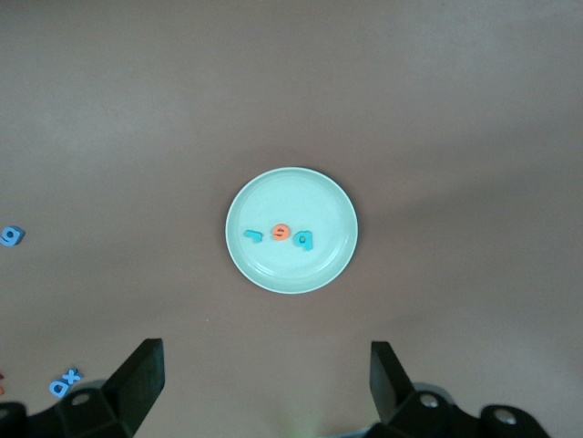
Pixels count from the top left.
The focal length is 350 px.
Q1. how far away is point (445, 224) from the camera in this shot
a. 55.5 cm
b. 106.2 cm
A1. a.

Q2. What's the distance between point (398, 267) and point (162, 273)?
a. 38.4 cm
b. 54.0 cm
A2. a.

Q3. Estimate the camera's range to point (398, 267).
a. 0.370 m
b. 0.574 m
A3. b.

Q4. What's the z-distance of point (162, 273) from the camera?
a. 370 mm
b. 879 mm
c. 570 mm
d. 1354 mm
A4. c.

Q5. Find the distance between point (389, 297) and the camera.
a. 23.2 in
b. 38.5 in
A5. a.

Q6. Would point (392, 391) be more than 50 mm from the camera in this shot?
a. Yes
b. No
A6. a.

